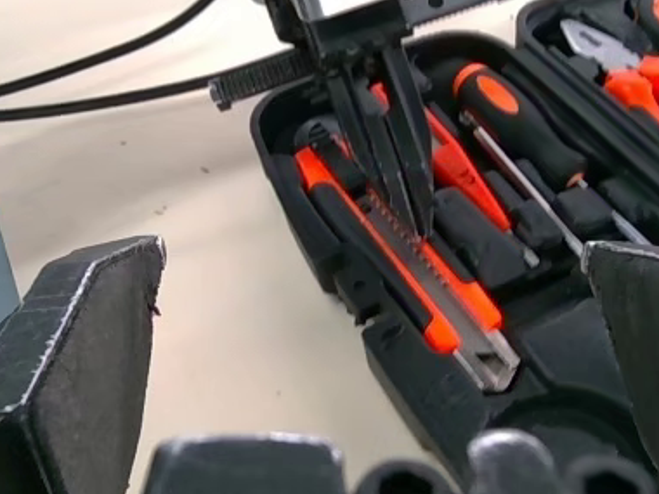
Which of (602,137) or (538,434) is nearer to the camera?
(538,434)

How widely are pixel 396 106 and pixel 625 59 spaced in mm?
148

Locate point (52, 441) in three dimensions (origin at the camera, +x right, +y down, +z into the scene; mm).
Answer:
(-25, 18, 63)

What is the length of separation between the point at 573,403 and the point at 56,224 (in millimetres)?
232

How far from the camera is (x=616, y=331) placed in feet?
0.320

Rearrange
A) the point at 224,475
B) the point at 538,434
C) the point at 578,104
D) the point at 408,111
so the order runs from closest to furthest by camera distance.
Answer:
the point at 224,475 < the point at 538,434 < the point at 408,111 < the point at 578,104

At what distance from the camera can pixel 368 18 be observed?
0.236 m

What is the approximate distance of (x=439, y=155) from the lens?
302mm

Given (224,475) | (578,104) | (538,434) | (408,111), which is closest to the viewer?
(224,475)

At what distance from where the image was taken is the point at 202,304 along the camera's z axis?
0.936 ft

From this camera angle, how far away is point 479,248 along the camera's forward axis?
26.8cm

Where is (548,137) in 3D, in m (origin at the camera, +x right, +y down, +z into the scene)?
(0.096, -0.048, 0.303)

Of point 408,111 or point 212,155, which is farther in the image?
point 212,155

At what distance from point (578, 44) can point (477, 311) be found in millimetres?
173

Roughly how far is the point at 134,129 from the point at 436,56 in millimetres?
159

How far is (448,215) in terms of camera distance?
27.9cm

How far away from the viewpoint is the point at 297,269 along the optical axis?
11.62 inches

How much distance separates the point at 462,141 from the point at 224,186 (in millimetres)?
113

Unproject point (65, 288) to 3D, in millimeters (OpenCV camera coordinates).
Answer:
(-28, 4, 74)

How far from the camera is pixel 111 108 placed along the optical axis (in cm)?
36.9

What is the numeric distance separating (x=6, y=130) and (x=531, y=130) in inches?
10.40

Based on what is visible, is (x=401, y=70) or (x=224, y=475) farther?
(x=401, y=70)

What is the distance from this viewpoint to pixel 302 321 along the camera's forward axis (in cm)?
27.8
